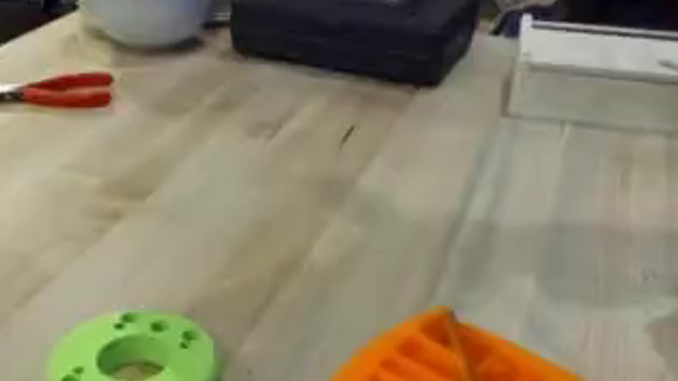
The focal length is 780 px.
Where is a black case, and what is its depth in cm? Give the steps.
Position in the image: (386, 35)
Edge pixels: (234, 11), (469, 39)
Size in the image = √((469 − 234)² + (39 − 11)²) = 237 px
Physical size ≈ 24.6 cm
Depth = focal length × physical size ÷ size in the image = 780 × 24.6 ÷ 237 = 81.0 cm
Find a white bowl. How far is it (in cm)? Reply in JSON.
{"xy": [158, 18], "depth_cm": 80.5}
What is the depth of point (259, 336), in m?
0.457
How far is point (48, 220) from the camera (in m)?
0.562
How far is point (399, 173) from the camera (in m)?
0.629
